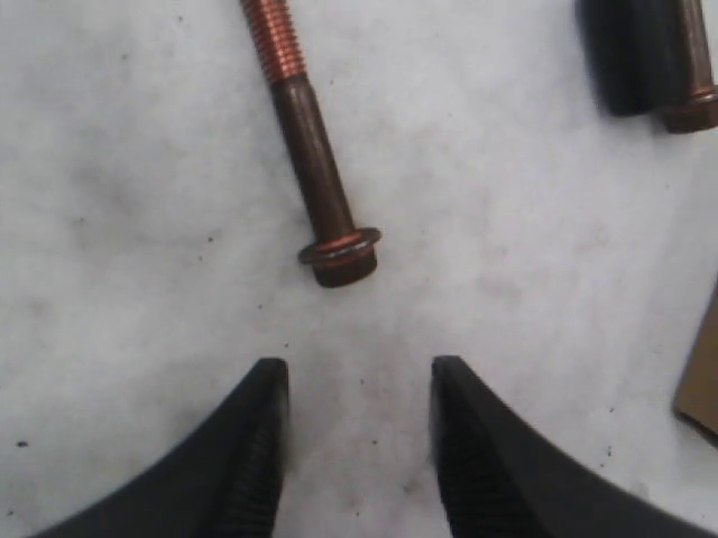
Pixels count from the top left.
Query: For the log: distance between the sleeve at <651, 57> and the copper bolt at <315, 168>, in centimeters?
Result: 8.4 centimeters.
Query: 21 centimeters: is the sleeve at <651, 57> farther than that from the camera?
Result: No.
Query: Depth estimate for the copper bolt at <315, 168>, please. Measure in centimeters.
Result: 12.2 centimeters.
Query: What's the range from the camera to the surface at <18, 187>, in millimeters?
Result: 118 millimeters.
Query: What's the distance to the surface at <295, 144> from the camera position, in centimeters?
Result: 12.2 centimeters.
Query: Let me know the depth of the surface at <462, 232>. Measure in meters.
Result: 0.147 meters.
